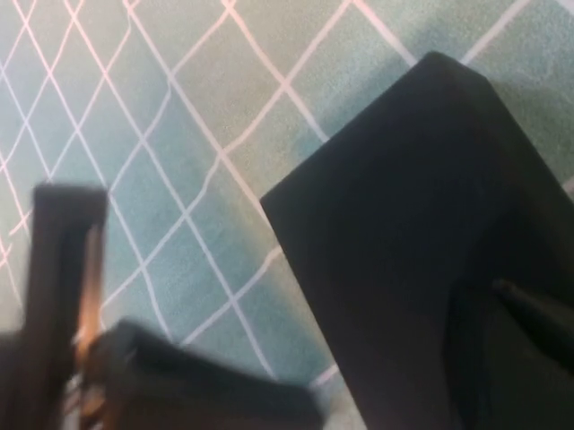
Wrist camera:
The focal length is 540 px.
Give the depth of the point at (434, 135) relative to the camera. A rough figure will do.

I'd estimate 14 centimeters.

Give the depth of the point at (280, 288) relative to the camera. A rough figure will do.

I'd estimate 23 centimeters.

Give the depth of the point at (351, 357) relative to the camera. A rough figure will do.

I'd estimate 16 centimeters.

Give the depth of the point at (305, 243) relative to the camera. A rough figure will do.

I'd estimate 17 centimeters.

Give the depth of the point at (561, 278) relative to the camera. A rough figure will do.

I'd estimate 12 centimeters.

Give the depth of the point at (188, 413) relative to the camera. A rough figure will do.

I'd estimate 17 centimeters.

